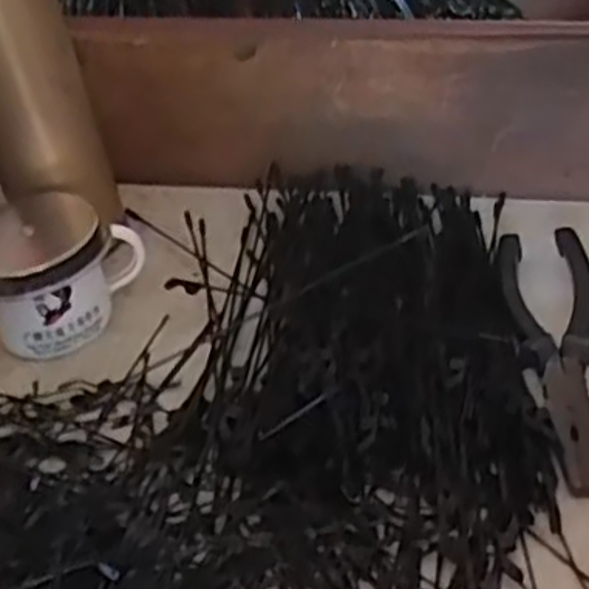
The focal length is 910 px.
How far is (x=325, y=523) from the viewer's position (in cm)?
40.2

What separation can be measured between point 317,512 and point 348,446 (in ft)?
0.109

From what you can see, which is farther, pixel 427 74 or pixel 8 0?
pixel 427 74

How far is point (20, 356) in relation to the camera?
1.746 feet

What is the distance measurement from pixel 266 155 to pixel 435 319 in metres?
0.195

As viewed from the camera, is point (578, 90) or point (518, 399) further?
point (578, 90)

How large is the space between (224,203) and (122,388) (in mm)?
172

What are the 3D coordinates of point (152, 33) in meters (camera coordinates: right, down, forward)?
(-0.089, -0.167, 0.594)

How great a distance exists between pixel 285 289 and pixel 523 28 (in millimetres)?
212

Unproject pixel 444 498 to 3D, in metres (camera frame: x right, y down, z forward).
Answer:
(0.066, 0.089, 0.397)

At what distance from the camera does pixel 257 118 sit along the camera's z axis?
1.957 ft

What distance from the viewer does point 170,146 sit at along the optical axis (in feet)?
2.045

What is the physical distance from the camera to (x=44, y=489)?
428 mm

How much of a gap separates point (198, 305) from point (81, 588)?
189 millimetres

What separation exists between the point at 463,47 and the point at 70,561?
13.85 inches

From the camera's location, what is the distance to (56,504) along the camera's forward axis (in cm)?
41.7

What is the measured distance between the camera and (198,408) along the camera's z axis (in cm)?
46.2

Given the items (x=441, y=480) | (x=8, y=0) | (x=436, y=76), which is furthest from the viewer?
(x=436, y=76)

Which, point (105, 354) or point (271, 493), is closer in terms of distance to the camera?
point (271, 493)

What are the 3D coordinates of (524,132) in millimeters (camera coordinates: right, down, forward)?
(145, -102, 558)

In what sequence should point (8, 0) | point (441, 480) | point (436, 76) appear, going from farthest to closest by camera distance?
point (436, 76) > point (8, 0) > point (441, 480)

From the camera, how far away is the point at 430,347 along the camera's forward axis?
0.474 meters

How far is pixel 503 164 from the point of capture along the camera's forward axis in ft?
1.893
